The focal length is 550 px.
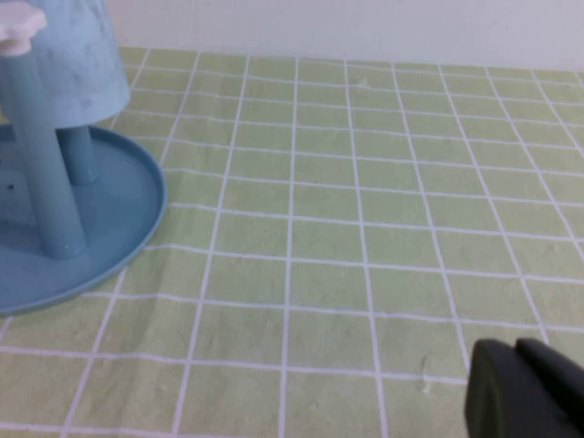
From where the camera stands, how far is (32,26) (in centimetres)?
24.0

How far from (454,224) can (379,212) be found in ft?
0.173

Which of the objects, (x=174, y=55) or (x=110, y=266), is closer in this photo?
(x=110, y=266)

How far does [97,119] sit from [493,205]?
27.7 centimetres

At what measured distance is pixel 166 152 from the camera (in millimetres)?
419

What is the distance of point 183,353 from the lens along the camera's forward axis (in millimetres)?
286

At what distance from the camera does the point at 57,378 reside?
0.269 m

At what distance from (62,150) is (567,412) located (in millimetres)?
338

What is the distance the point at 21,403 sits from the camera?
25.7 centimetres

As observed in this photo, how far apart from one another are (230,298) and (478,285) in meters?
0.154

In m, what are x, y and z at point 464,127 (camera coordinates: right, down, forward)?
(0.152, -0.091, 0.487)

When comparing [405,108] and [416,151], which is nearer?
[416,151]

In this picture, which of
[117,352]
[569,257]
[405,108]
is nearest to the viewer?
[117,352]

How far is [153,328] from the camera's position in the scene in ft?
0.970

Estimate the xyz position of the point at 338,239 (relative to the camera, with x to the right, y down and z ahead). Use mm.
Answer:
(32, 6, 363)

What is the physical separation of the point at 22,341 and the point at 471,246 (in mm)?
274

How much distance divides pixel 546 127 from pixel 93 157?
38.5 cm

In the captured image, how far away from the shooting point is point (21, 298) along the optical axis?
0.300m

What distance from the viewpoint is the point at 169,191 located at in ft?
1.254

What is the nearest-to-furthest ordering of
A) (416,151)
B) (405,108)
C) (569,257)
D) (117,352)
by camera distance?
1. (117,352)
2. (569,257)
3. (416,151)
4. (405,108)

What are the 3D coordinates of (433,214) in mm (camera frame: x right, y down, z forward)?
(101, -11, 392)

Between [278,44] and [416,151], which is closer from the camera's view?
[416,151]

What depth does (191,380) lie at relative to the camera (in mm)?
274
